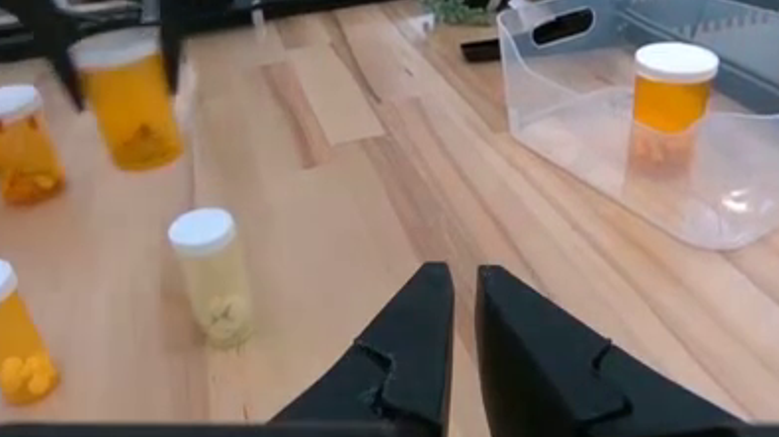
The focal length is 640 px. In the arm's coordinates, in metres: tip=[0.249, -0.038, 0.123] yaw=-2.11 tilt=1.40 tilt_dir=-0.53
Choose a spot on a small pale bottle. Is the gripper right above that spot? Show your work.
Small pale bottle: at (204, 230)
Going straight down, the gripper lands: below the picture
Offset right in the picture ~ -0.104 m
Offset up in the picture ~ 0.141 m
Picture right, in the arm's axes = (cos(yaw), sin(yaw)) = (cos(-2.11), sin(-2.11)) = (-0.513, -0.858)
Picture up, in the arm's axes = (-sin(yaw), cos(yaw)) = (0.858, -0.513)
Move = offset right * picture right + offset up * picture up = -0.104 * (-0.513, -0.858) + 0.141 * (0.858, -0.513) = (0.174, 0.017) m
Goal = tip + move = (0.249, -0.038) + (0.174, 0.017) = (0.423, -0.021) m
Distance to move = sqrt(0.174**2 + 0.017**2) = 0.175 m
Lined up (within 0.02 m)? 0.175 >= 0.02, so no
